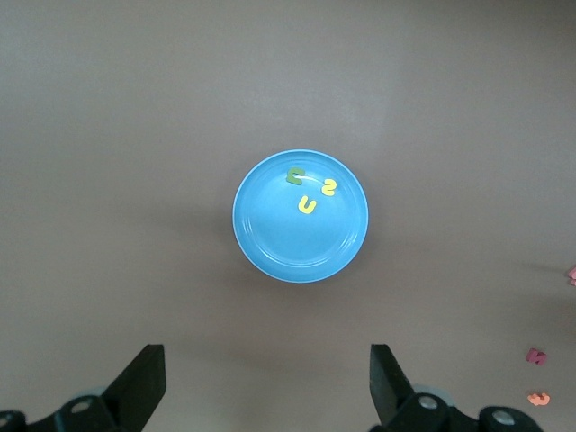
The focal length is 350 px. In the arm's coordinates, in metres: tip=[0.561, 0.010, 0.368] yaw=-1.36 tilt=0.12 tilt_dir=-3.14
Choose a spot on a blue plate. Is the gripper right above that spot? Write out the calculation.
Blue plate: at (301, 206)
Where the gripper would land: (289, 211)
Error right in the picture ≈ 0.018 m
Error up in the picture ≈ 0.006 m
Picture right, in the arm's axes = (cos(yaw), sin(yaw)) = (cos(-1.36), sin(-1.36)) = (0.209, -0.978)
Picture up, in the arm's axes = (-sin(yaw), cos(yaw)) = (0.978, 0.209)
Move = error right * picture right + error up * picture up = 0.018 * (0.209, -0.978) + 0.006 * (0.978, 0.209) = (0.010, -0.016) m
Goal = tip + move = (0.561, 0.010) + (0.010, -0.016) = (0.571, -0.006) m
Distance to move = sqrt(0.010^2 + (-0.016)^2) = 0.019 m
Lined up (within 0.02 m)? 0.019 < 0.02, so yes
